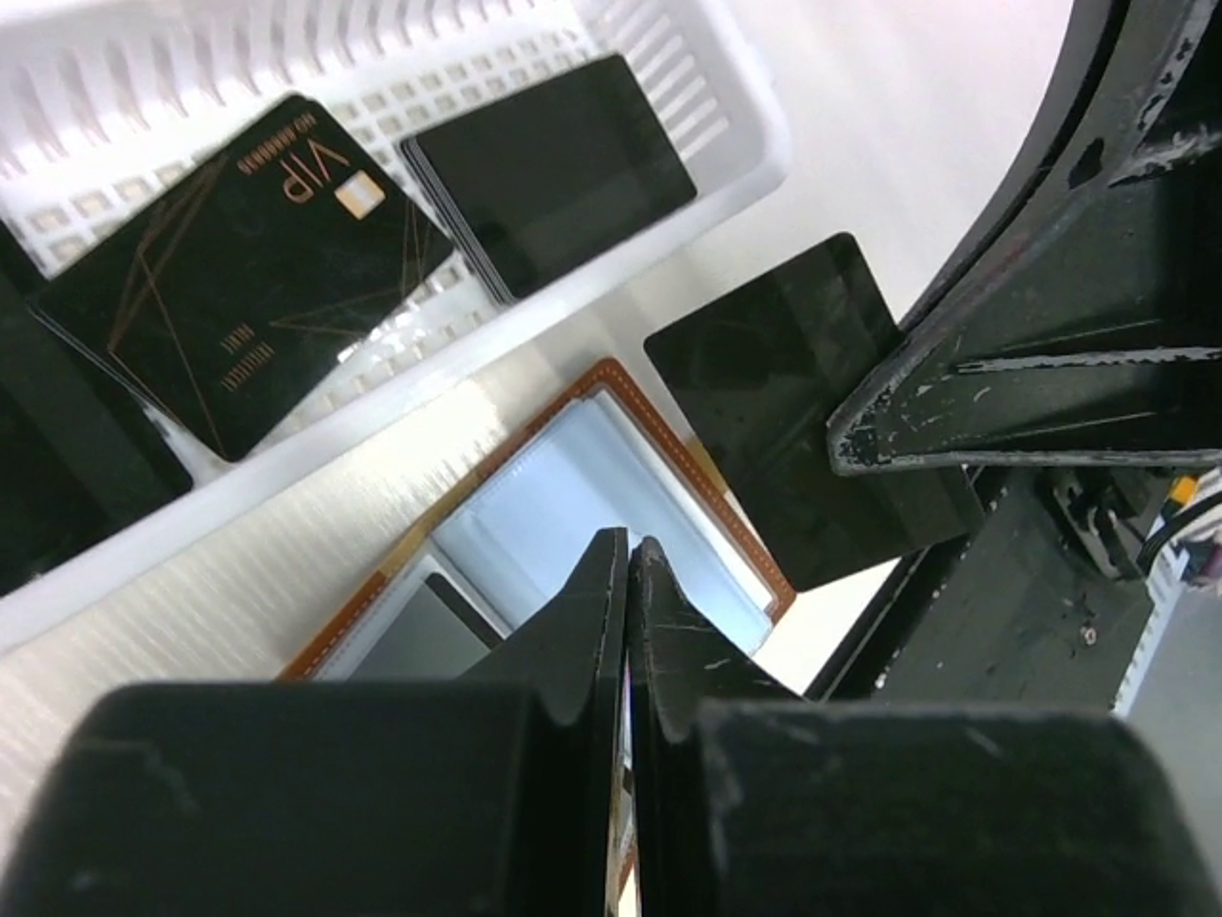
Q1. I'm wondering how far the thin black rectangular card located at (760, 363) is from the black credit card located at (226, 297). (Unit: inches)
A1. 5.1 in

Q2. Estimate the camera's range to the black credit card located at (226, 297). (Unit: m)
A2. 0.180 m

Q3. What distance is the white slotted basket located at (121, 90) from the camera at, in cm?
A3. 17.3 cm

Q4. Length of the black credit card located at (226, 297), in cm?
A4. 8.5 cm

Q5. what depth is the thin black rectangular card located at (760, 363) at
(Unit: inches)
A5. 7.0 in

